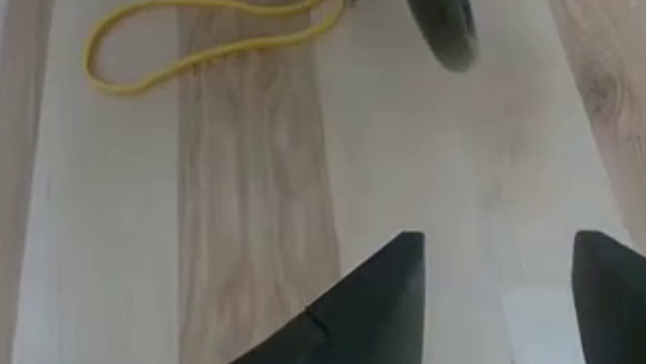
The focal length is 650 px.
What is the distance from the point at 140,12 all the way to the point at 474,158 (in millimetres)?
132

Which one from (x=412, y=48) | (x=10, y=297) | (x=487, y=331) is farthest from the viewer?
(x=412, y=48)

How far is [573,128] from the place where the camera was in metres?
0.20

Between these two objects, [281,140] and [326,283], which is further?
[281,140]

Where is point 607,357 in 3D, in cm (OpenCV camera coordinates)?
(3.9, 2.5, 8.5)

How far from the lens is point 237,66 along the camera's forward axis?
0.23 metres

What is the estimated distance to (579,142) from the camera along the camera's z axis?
0.660 feet

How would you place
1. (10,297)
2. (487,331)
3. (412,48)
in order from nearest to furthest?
(487,331)
(10,297)
(412,48)

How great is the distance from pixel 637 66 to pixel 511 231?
0.261 feet

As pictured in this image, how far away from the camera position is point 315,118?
0.709 feet

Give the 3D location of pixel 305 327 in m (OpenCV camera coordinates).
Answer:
(-0.002, 0.016, 0.073)

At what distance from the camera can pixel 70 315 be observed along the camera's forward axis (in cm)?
19.7

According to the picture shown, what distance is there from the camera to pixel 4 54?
241 mm

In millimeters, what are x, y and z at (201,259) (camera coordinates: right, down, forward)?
(-34, 22, 200)

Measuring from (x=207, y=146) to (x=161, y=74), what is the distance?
33 millimetres

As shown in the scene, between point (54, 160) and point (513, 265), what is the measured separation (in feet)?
0.48

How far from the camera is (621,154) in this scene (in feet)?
0.65

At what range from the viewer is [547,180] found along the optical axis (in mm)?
197

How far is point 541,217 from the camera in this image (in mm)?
192

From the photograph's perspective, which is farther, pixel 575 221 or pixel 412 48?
pixel 412 48

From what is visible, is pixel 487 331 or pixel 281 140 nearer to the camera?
pixel 487 331

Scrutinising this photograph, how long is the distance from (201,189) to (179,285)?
30 mm

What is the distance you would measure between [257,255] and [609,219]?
108 millimetres
